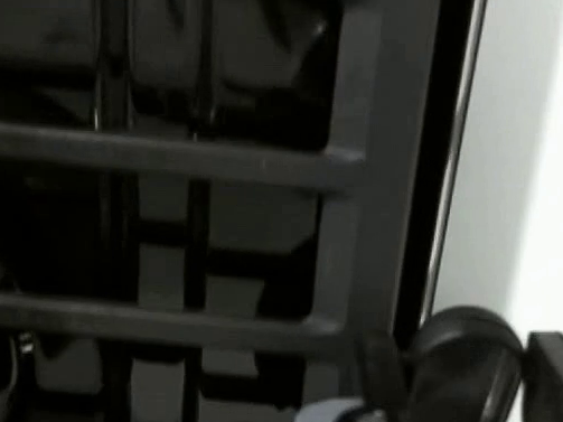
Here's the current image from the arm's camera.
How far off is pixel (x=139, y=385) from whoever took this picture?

30.4 centimeters

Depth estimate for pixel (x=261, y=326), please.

24.1 centimeters

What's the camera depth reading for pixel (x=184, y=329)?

24.1 centimeters

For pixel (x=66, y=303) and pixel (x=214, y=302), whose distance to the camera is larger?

pixel (x=214, y=302)

